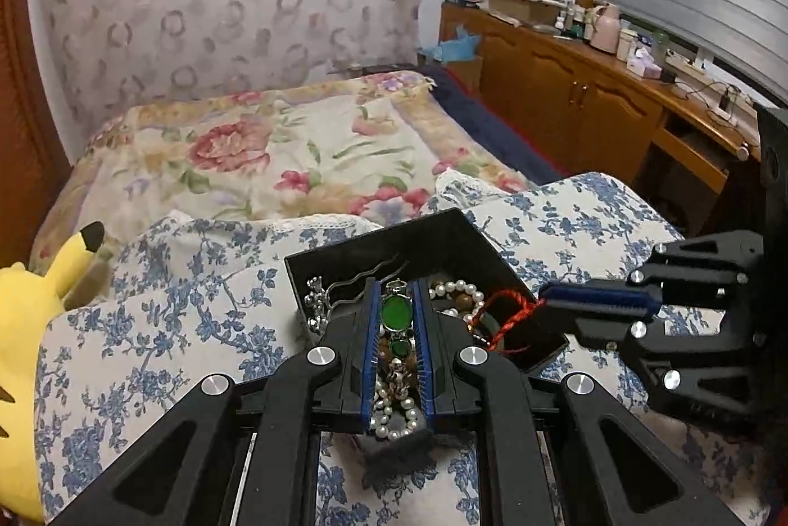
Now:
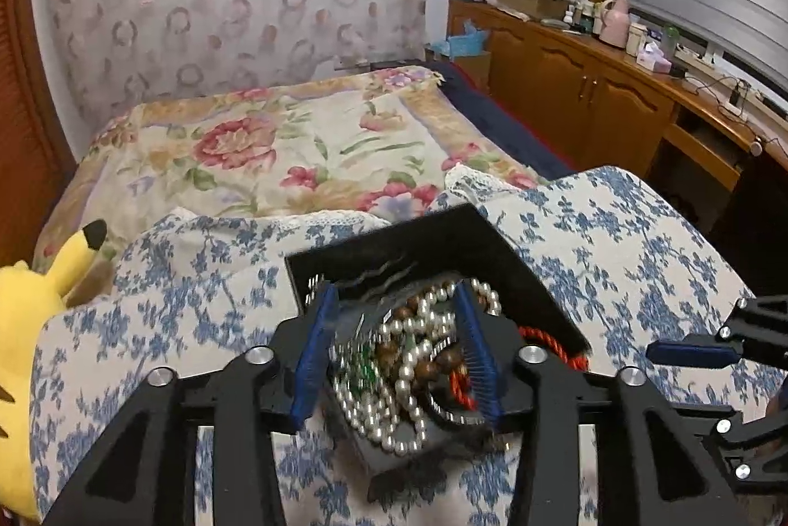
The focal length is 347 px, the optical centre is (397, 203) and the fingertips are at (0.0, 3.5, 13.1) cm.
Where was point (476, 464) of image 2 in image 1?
[464, 452]
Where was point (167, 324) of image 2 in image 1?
[170, 323]
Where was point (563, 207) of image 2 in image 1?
[547, 212]
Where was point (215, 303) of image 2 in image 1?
[217, 302]
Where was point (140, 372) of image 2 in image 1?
[145, 368]
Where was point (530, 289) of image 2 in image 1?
[513, 290]
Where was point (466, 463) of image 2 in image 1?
[454, 452]
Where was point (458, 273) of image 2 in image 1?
[446, 274]
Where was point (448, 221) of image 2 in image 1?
[437, 225]
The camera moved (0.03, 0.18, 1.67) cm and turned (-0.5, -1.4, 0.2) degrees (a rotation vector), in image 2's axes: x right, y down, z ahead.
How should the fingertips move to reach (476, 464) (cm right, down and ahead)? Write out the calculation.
In image 1: (464, 452)
Lens distortion: too large to triangulate
Depth ≈ 15.0 cm
Right of the camera ≈ 4.4 cm
Down from the camera ≈ 14.7 cm
Offset = (right, down, depth) − fingertips = (4.4, 14.7, 15.0) − (0.0, 3.5, 13.1) = (4.4, 11.2, 1.9) cm
Is that point where the fingertips would close? no
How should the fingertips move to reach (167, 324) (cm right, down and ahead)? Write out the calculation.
In image 1: (170, 323)
Lens distortion: too large to triangulate
Depth ≈ 20.2 cm
Right of the camera ≈ -16.9 cm
Down from the camera ≈ 8.9 cm
Offset = (right, down, depth) − fingertips = (-16.9, 8.9, 20.2) − (0.0, 3.5, 13.1) = (-16.9, 5.4, 7.1) cm
Is that point where the fingertips would close? no
